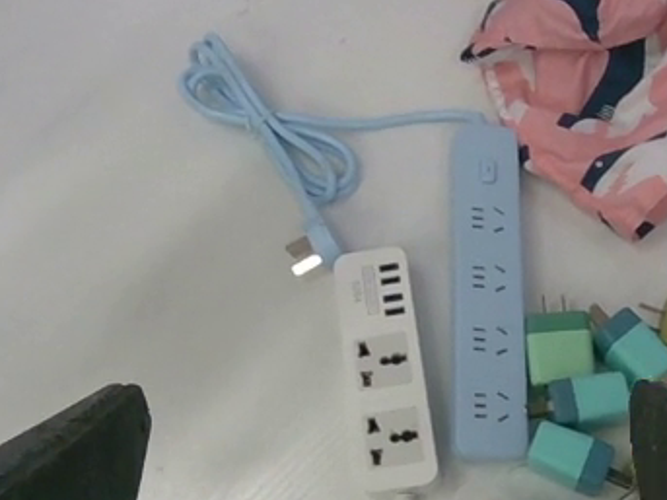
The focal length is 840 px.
Estimate the distance from the camera to the surface at column 545, row 444. Reply in plain English.
Answer:
Relative to the camera, the surface at column 545, row 444 sits at a depth of 47.5 cm.
Which of the two, the surface at column 315, row 113 or the surface at column 389, row 261, is further from the camera? Reply in plain English.
Answer:
Looking at the surface at column 315, row 113 and the surface at column 389, row 261, the one further back is the surface at column 315, row 113.
what depth is the surface at column 156, row 170 at
Reply in plain English.
Answer:
Looking through the camera, the surface at column 156, row 170 is about 65.2 cm away.
What is the true 3D distance from the surface at column 315, row 113 to the surface at column 288, row 353? Reply in plain English.
Answer:
distance from the surface at column 315, row 113 to the surface at column 288, row 353 is roughly 19.0 cm
Of the two, the surface at column 366, row 473 and the surface at column 288, row 353, which is closest to the camera? Reply in plain English.
Answer:
Between the surface at column 366, row 473 and the surface at column 288, row 353, the one closer to the camera is the surface at column 366, row 473.
Checking: how far is the surface at column 426, row 337 from my camera right now? Reply in plain English.
Answer:
The distance from the camera to the surface at column 426, row 337 is 55.5 cm.
